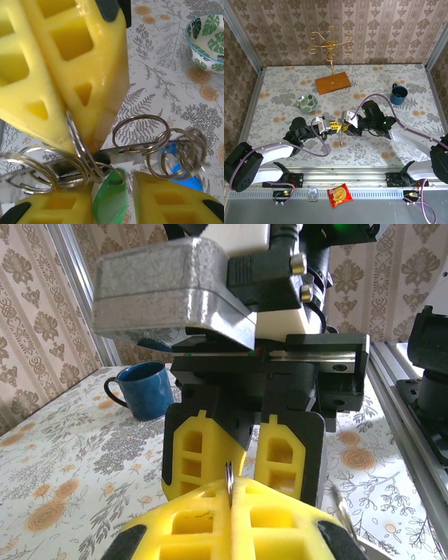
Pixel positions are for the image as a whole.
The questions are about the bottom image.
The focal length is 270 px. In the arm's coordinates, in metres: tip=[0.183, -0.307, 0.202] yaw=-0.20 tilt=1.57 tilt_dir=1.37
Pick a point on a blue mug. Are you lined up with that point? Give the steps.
Blue mug: at (144, 389)
Going straight down, the gripper lands at: (231, 492)
Error right in the image ≈ -0.166 m
Error up in the image ≈ 0.350 m
Image right, in the arm's axes = (cos(yaw), sin(yaw)) = (cos(-0.20), sin(-0.20)) = (0.980, -0.199)
Image up, in the arm's axes = (-sin(yaw), cos(yaw)) = (0.199, 0.980)
Move = error right × image right + error up × image up = -0.166 × (0.980, -0.199) + 0.350 × (0.199, 0.980) = (-0.093, 0.376) m
Goal = tip + move = (0.183, -0.307) + (-0.093, 0.376) = (0.090, 0.069) m
Length of the move = √((-0.093)² + 0.376²) = 0.387 m
Lined up (within 0.02 m)? 0.387 ≥ 0.02, so no
